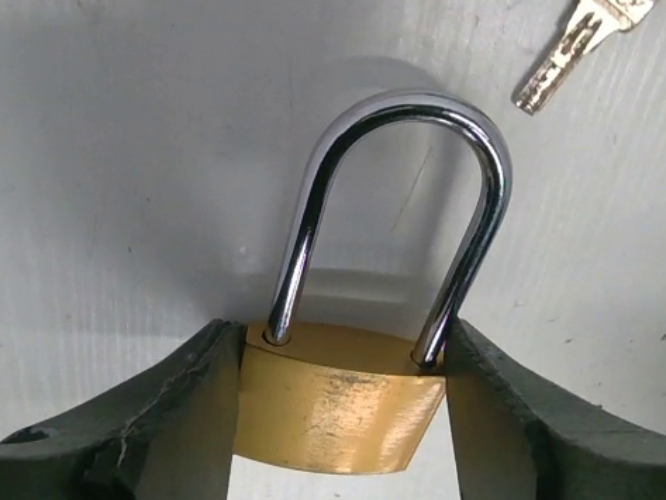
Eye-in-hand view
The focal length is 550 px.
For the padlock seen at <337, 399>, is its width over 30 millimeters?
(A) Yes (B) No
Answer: A
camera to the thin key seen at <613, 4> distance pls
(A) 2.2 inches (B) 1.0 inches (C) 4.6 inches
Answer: C
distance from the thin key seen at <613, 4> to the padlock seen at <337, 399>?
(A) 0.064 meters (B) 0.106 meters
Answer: B
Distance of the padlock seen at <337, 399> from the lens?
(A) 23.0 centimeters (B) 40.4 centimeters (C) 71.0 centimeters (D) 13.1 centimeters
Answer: D
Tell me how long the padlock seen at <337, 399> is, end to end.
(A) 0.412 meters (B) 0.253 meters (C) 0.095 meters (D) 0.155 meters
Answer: C
